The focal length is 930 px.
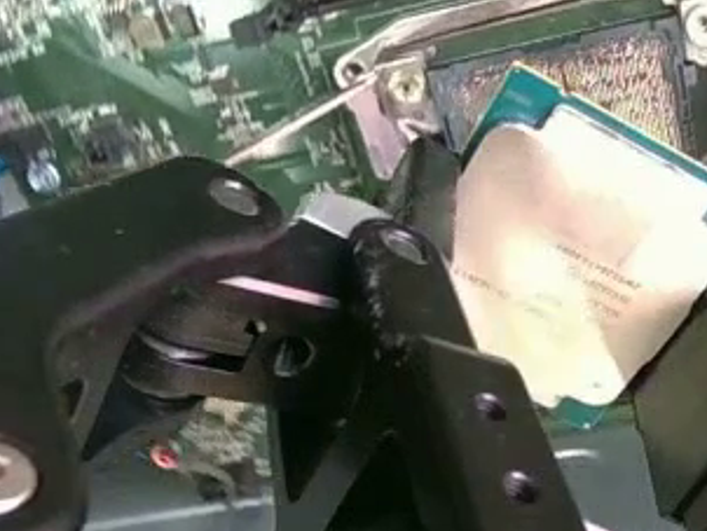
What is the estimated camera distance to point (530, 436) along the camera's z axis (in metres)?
0.08

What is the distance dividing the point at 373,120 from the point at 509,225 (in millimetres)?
95

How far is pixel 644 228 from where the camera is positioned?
0.448 feet

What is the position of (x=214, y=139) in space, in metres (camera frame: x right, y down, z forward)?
(-0.034, -0.032, 0.245)

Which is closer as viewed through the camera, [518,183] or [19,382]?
[19,382]

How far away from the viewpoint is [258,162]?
24.6 centimetres

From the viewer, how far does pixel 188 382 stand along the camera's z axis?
104 mm

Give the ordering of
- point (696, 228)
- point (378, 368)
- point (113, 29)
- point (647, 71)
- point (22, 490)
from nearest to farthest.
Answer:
point (22, 490)
point (378, 368)
point (696, 228)
point (647, 71)
point (113, 29)

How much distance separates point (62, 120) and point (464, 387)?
189 mm

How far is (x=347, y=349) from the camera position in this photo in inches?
4.24

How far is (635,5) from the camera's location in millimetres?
207

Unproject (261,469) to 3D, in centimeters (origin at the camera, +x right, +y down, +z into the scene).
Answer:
(-2.9, 6.5, 30.0)

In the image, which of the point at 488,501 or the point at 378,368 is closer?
the point at 488,501

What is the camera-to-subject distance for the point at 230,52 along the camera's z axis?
232 mm

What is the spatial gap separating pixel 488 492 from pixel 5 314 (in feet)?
0.14

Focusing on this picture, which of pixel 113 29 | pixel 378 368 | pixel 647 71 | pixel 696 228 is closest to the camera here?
pixel 378 368

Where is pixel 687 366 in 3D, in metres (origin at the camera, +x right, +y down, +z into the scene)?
(0.052, 0.016, 0.139)

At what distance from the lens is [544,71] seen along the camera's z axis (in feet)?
0.71

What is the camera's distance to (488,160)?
0.445 ft

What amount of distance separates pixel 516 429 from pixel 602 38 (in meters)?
0.15

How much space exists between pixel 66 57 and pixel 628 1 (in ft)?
0.45

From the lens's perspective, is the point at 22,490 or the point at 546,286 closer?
the point at 22,490

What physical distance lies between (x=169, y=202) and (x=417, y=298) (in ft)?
0.09
